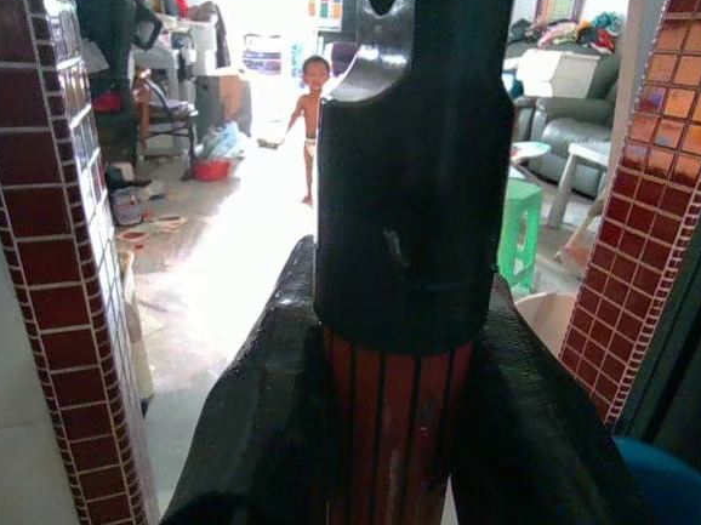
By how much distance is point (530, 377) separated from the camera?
6.1 cm

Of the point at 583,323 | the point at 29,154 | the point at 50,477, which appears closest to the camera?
the point at 29,154

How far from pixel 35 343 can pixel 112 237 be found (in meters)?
0.164

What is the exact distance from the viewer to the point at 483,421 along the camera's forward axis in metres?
0.062

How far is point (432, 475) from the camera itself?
0.241 ft

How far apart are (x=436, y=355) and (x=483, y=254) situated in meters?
0.014

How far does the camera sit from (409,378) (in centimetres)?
6.3

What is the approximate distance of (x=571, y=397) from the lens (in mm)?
59

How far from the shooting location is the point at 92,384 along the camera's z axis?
0.547 meters

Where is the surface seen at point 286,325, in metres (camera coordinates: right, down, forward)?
(-0.009, 0.009, 0.069)

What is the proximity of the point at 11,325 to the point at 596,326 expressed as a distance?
0.981 meters

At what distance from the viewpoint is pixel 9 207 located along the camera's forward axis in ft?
1.452

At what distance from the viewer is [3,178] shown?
43.1 cm

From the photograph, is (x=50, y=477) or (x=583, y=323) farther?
(x=583, y=323)

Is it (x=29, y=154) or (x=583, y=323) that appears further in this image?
(x=583, y=323)

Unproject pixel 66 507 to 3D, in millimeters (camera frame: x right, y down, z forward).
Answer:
(-362, 312, 624)

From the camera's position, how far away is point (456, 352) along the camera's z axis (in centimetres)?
6.4

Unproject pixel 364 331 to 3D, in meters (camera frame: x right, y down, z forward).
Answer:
(0.002, 0.009, 0.062)

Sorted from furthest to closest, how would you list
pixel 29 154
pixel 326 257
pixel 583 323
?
pixel 583 323, pixel 29 154, pixel 326 257

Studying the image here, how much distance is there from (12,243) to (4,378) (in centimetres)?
16.6

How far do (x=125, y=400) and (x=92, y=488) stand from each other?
120 mm

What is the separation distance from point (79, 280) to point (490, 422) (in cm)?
51.8
